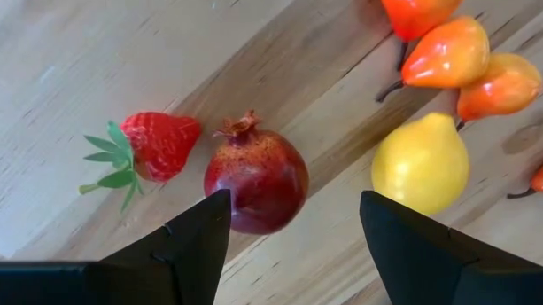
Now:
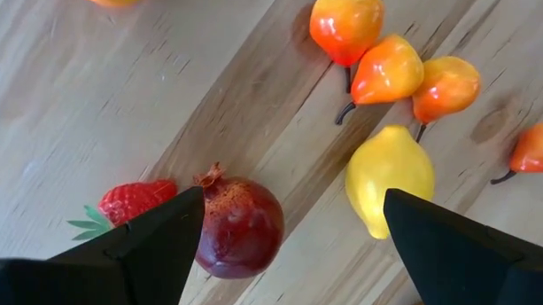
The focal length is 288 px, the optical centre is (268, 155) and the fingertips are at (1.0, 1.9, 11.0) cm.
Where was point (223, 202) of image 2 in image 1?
[255, 151]
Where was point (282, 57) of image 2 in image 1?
[342, 13]
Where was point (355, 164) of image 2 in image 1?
[387, 147]
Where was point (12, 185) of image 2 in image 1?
[27, 89]
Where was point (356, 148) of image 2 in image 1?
[391, 131]
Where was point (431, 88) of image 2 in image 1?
[486, 83]
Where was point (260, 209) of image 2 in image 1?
[291, 166]
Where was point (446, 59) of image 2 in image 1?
[510, 56]
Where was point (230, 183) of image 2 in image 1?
[263, 134]
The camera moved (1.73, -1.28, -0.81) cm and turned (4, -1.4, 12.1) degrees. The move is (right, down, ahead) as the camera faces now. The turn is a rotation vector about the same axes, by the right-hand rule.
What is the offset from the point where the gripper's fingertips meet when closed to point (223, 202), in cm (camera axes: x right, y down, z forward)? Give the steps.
In image 1: (255, 151)
Lens distortion: small
Corrected for the turn = (255, 151) rotated by (-4, 1.4, -12.1) degrees = (264, 173)
Parallax in x = 264 - 223 = 41 px
Pixels from centre = 264 - 268 = -4 px
Depth = (focal length * move right - pixels from centre * move ahead) / parallax = (288 * 1.73 - (-4) * (-0.81)) / 41 = (498.24 - 3.24) / 41 = 495 / 41 = 12.1 cm
Right of the camera = (x - centre x) * depth / focal length = (223 - 268) * 12.1 / 288 = -1.9 cm
Down from the camera = (y - centre y) * depth / focal length = (202 - 155) * 12.1 / 288 = 2.0 cm
Offset = (right, down, depth) - fingertips = (-1.9, 2.0, 12.1) - (1.0, 1.9, 11.0) = (-2.9, 0.1, 1.1) cm
Is that point where the fingertips would close? maybe
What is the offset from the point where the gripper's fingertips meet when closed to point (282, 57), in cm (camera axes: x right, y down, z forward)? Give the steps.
In image 1: (342, 13)
Lens distortion: small
Corrected for the turn = (342, 13) rotated by (-4, 1.4, -12.1) degrees = (318, 24)
Parallax in x = 318 - 282 = 36 px
Pixels from centre = 318 - 268 = 50 px
Depth = (focal length * move right - pixels from centre * move ahead) / parallax = (288 * 1.73 - 50 * (-0.81)) / 36 = (498.24 - (-40.5)) / 36 = 538.74 / 36 = 15.0 cm
Right of the camera = (x - centre x) * depth / focal length = (282 - 268) * 15.0 / 288 = 0.7 cm
Down from the camera = (y - centre y) * depth / focal length = (57 - 155) * 15.0 / 288 = -5.1 cm
Offset = (right, down, depth) - fingertips = (0.7, -5.1, 15.0) - (1.0, 1.9, 11.0) = (-0.3, -7.0, 4.0) cm
Is that point where the fingertips would close? no
